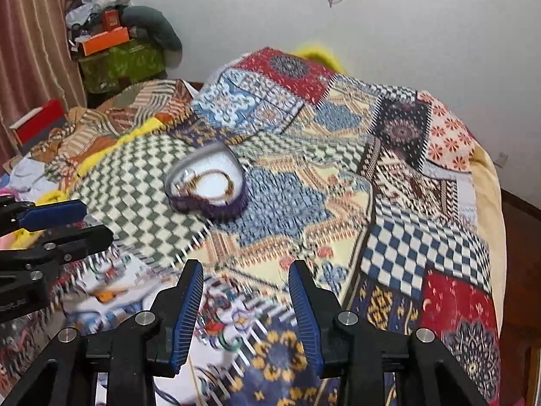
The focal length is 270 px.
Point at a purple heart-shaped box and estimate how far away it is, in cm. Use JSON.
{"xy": [225, 208], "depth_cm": 29.7}
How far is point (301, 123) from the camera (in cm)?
55.4
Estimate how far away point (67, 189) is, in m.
0.634
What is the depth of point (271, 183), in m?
0.335
